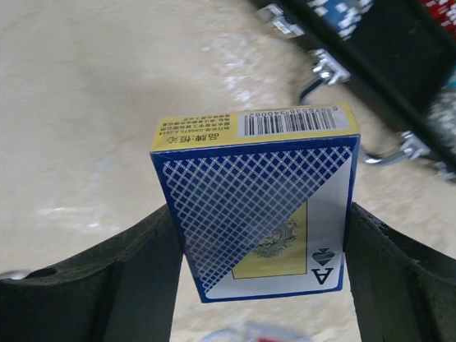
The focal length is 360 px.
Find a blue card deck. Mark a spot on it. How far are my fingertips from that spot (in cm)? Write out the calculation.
Where the fingertips would meet: at (265, 213), depth ≈ 14.8 cm
Blue card deck: at (256, 194), depth ≈ 11.6 cm
Forward = object depth - fingertip depth = 11.6 - 14.8 = -3.2 cm
Right of the fingertips ≈ -0.3 cm
Down from the fingertips ≈ -1.2 cm
Straight-line distance = sqrt(forward^2 + right^2 + down^2) = sqrt((-3.2)^2 + (-0.3)^2 + (-1.2)^2) = 3.4 cm
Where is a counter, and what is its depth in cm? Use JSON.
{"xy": [39, 112], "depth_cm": 21.1}
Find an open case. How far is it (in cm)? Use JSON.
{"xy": [400, 62], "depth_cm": 29.3}
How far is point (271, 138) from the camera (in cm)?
10.4
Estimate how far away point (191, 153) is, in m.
0.104
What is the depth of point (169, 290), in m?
0.116
